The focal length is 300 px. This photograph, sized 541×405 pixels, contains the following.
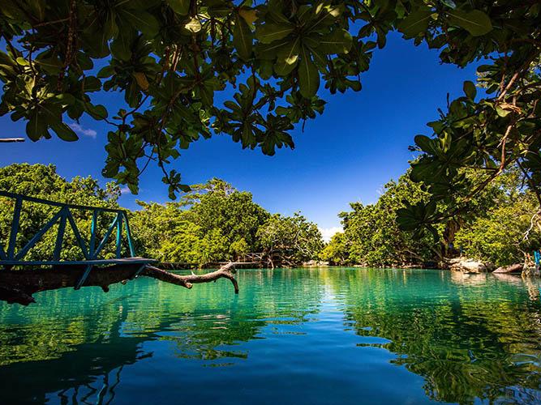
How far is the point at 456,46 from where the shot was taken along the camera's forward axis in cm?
271

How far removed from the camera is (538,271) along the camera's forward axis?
20186mm

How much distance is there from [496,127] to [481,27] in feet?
5.90

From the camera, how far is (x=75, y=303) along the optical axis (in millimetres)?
11844

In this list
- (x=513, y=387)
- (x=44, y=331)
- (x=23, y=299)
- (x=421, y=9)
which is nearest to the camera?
(x=421, y=9)

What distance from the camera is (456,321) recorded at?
686 cm

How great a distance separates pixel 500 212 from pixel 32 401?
28.1 metres

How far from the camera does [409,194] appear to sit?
33209mm

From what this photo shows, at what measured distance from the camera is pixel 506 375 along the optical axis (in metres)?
3.55

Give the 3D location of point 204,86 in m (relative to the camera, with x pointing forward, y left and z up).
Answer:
(2.39, 0.53, 0.94)

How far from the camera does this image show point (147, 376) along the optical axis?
3.93 m

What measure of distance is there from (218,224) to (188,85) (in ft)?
129

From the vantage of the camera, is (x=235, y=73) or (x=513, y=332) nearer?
(x=235, y=73)

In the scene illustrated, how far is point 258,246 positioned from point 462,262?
2599cm

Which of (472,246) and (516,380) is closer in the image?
(516,380)

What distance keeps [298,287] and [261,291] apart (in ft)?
8.32

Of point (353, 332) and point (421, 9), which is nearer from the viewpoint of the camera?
point (421, 9)

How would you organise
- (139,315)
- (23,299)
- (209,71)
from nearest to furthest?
(209,71)
(23,299)
(139,315)

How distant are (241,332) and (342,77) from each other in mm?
5298

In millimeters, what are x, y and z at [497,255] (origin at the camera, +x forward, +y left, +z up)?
(23538, -18480, -4326)

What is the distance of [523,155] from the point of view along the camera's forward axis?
2.73 meters

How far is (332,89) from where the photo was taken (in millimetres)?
3225

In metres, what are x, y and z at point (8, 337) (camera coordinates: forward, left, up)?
(6.24, 5.39, -2.78)
